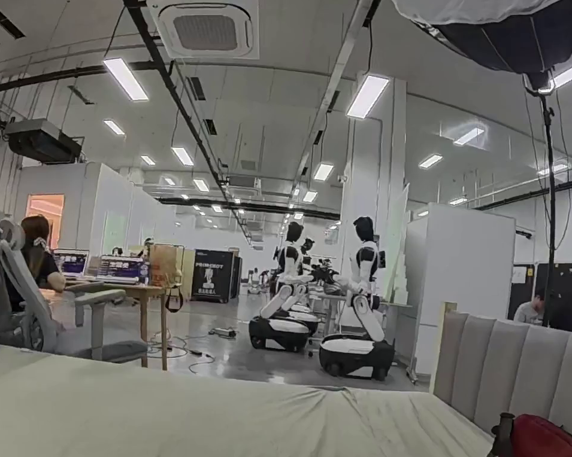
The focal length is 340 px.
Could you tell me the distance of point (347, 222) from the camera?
6.295 m

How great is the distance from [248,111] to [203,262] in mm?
3645

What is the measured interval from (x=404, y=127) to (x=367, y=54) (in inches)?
63.92

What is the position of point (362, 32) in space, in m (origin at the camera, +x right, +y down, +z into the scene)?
(1.200, -3.271, 5.030)

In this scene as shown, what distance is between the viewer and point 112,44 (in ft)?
14.454

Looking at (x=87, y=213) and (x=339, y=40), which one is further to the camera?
(x=87, y=213)

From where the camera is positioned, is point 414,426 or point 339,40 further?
point 339,40

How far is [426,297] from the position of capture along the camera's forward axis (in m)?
3.089

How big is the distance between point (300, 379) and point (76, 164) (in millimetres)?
6798

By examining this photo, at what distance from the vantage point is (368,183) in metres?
6.331

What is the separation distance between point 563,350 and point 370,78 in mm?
3970

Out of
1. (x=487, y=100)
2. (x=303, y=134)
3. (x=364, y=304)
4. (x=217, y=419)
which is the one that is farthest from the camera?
(x=303, y=134)

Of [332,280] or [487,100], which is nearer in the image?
[332,280]

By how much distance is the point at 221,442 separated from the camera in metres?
0.673

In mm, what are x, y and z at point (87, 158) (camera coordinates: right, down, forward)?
(-4568, -1880, 7147)

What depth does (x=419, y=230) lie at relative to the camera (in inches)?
141.10

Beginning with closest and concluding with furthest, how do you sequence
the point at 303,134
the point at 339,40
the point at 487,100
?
the point at 339,40
the point at 487,100
the point at 303,134

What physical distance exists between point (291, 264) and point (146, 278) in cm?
211.7

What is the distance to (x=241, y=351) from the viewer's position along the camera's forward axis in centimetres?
359.8

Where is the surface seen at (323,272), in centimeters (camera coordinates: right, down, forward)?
(34.1, 39.2, 305.1)

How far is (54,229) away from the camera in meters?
6.478

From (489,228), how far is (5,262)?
380.1cm

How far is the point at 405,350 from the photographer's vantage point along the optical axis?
10.731 ft
